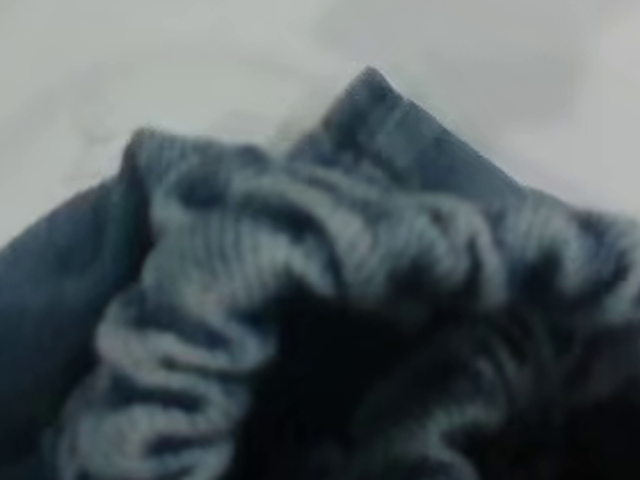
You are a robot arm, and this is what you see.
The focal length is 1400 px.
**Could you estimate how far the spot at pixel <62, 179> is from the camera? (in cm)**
The camera is 31.9 centimetres from the spot at pixel <62, 179>.

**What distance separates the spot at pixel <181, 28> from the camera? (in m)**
I'd say 0.340 metres.

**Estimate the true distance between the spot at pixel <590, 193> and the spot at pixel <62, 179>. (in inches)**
I'd say 4.7 inches.

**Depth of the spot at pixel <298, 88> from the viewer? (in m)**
Around 0.332 metres.

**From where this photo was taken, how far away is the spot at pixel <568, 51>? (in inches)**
Looks like 13.2 inches.

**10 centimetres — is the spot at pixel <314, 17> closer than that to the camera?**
no

